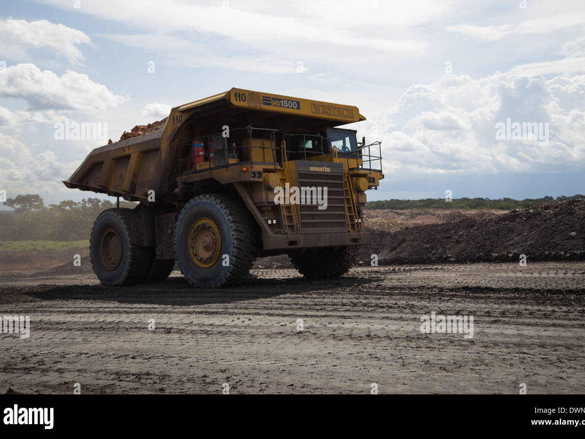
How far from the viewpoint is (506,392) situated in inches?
167

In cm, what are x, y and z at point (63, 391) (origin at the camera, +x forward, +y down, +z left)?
(470, 140, 187)

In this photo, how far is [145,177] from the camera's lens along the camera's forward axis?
14.0 metres

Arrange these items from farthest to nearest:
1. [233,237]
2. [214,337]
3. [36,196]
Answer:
[36,196], [233,237], [214,337]

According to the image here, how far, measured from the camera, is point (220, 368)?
5.26 m

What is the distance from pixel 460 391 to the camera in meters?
4.31

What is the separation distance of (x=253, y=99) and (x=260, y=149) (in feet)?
4.61

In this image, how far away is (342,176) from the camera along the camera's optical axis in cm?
1287

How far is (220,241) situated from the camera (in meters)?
11.8

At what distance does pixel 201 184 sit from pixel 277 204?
2021 mm

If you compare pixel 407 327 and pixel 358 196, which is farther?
pixel 358 196

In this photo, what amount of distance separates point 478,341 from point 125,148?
1092 centimetres

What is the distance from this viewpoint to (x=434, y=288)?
10.7 meters

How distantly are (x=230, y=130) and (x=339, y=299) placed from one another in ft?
15.9

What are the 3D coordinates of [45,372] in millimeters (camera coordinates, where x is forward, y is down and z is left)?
(5377, 1424, 2299)

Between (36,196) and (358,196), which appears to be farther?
(36,196)

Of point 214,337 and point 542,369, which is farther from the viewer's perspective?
point 214,337

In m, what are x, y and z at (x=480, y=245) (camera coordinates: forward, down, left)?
(17.12, 0.78, -5.65)

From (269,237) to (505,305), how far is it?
4.69 metres

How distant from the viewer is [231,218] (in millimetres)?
11448

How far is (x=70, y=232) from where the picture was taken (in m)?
35.6
